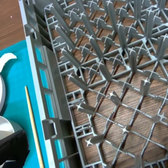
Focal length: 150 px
Moving forward 45 cm along where it's aimed, does the hand stay short of the dish rack at pixel 138,70? No
How much do the fingers need to go left or right to get in line with the dish rack at pixel 138,70? Right by 7.4 cm
